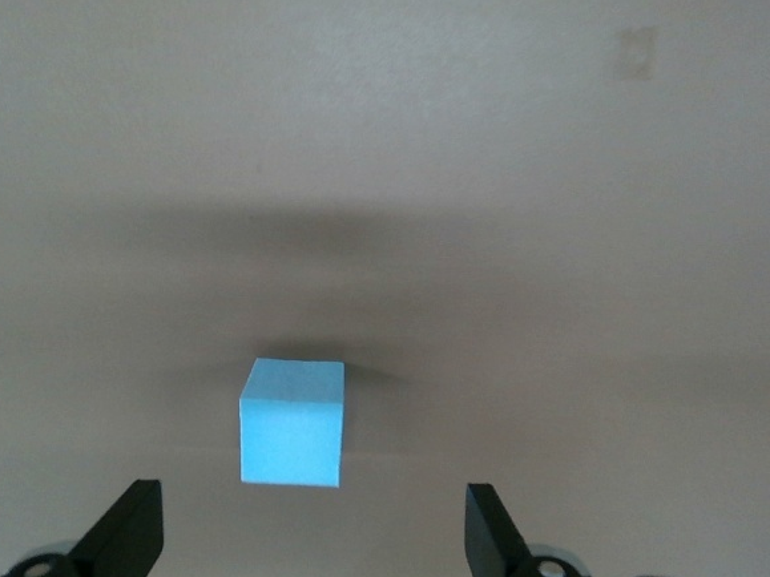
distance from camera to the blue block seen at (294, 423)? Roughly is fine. 299 mm
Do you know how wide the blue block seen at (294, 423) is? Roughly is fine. 60 mm
